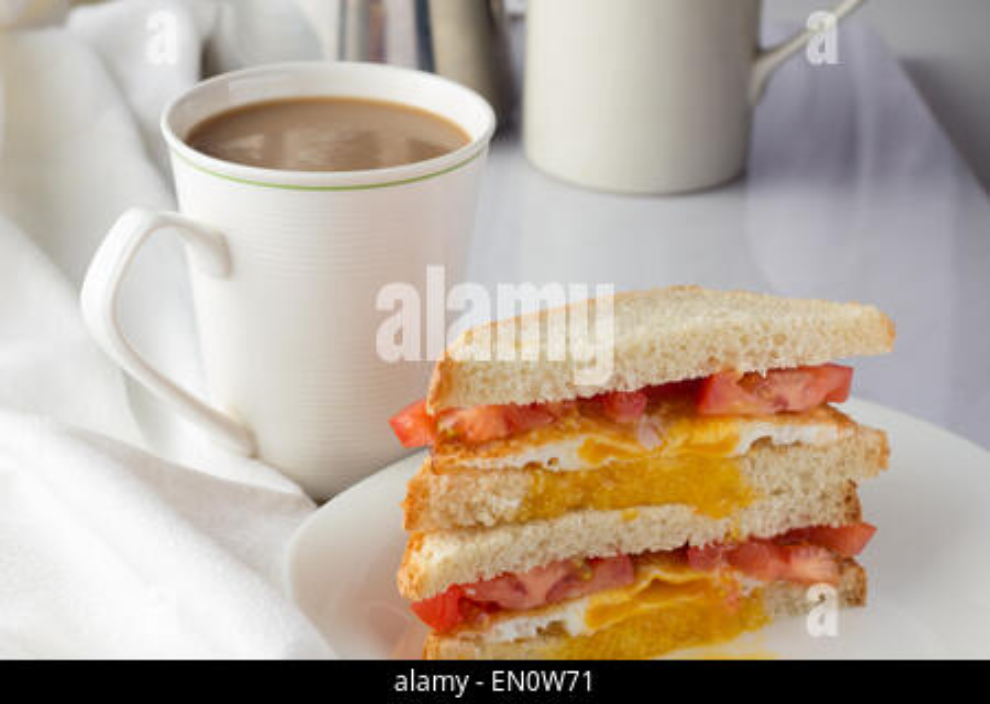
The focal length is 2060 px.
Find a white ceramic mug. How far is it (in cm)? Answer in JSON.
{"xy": [298, 273], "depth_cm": 50.5}
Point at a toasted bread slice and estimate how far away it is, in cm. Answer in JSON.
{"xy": [641, 485], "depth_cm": 49.2}
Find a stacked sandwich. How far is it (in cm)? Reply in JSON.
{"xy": [643, 480], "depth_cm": 49.2}
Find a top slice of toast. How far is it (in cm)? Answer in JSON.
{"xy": [647, 344], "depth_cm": 48.3}
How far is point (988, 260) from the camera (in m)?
0.67
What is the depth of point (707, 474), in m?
0.50
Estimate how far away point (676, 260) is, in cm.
66.3
